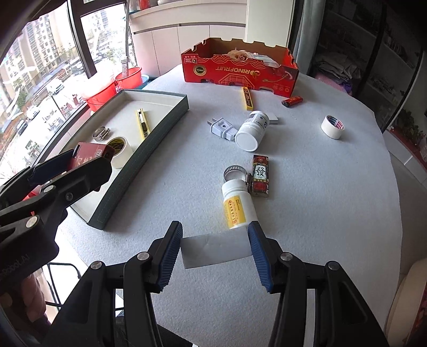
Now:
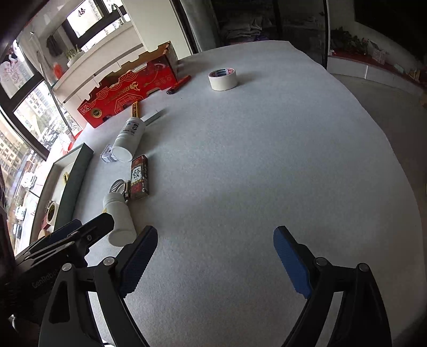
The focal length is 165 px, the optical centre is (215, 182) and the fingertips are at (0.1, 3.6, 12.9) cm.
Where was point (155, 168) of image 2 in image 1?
[274, 175]
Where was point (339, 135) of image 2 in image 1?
[380, 214]
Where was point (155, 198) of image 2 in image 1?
[274, 204]
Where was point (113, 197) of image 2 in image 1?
[243, 186]
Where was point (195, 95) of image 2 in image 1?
[307, 124]
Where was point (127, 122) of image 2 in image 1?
[258, 114]
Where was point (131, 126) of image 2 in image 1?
[263, 121]
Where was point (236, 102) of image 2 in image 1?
[337, 155]
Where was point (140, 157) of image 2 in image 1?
[265, 158]
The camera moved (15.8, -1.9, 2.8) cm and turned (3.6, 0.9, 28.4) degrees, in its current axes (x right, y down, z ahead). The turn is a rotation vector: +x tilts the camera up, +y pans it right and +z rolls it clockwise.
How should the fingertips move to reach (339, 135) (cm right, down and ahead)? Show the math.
Same point in image 1: (380, 214)
Lens distortion: too large to triangulate
Depth by eye ≈ 16.8 cm
Right of the camera ≈ 16.6 cm
Down from the camera ≈ -6.3 cm
Offset = (right, down, depth) - fingertips = (16.6, -6.3, 16.8) - (0.1, 3.6, 12.9) = (16.5, -9.9, 3.9) cm
Between the fingers? no
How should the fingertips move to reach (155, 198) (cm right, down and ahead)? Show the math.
Same point in image 1: (274, 204)
Lens distortion: small
With the camera's turn undone = (274, 204) rotated by (-3.6, -0.9, -28.4) degrees = (277, 184)
Shift in x = 277 - 155 = 122 px
Pixels from centre = 277 - 215 = 62 px
Depth = (focal length · move right - pixels from centre · move ahead) / shift = (165 · 15.8 - 62 · 2.8) / 122 = (2607 - 173.6) / 122 = 2433.4 / 122 = 19.9 cm
Right of the camera ≈ -7.7 cm
Down from the camera ≈ 2.1 cm
Offset = (right, down, depth) - fingertips = (-7.7, 2.1, 19.9) - (0.1, 3.6, 12.9) = (-7.8, -1.5, 7.0) cm
Between the fingers? no
